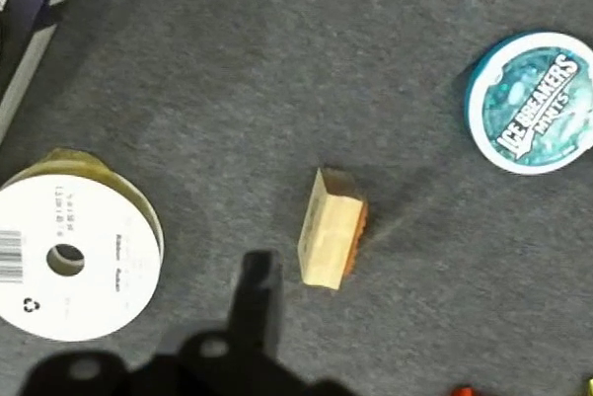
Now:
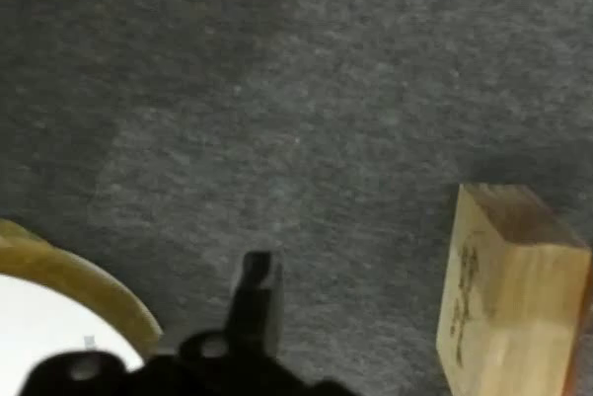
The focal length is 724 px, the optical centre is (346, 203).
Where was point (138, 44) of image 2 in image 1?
[171, 78]
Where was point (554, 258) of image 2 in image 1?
[346, 202]
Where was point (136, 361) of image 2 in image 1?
[148, 232]
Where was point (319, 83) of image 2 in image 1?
[255, 109]
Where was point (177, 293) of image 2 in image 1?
[169, 203]
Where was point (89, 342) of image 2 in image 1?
[126, 219]
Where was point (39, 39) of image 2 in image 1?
[123, 69]
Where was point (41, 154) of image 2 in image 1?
[113, 124]
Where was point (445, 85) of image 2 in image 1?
[316, 118]
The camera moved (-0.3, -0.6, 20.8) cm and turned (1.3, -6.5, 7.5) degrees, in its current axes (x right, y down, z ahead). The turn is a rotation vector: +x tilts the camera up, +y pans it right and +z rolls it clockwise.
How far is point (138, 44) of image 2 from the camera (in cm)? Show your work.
Same point in image 1: (171, 78)
Lens distortion: small
With the camera's turn undone = (171, 78) rotated by (-1.3, 6.5, -7.5) degrees = (243, 115)
Shift in x = 243 - 138 = 105 px
Pixels from centre = 243 - 346 = -103 px
Depth = (focal length · move right - pixels from centre · move ahead) / shift = (724 · (-0.3) - (-103) · 20.8) / 105 = (-217.2 - (-2142.4)) / 105 = 1925.2 / 105 = 18.3 cm
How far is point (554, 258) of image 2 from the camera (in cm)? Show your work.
Same point in image 1: (346, 202)
Lens distortion: small
With the camera's turn undone = (346, 202) rotated by (-1.3, 6.5, -7.5) degrees = (429, 213)
Shift in x = 429 - 554 = -125 px
Pixels from centre = 429 - 346 = 83 px
Depth = (focal length · move right - pixels from centre · move ahead) / shift = (724 · (-0.3) - 83 · 20.8) / (-125) = (-217.2 - 1726.4) / (-125) = -1943.6 / (-125) = 15.5 cm
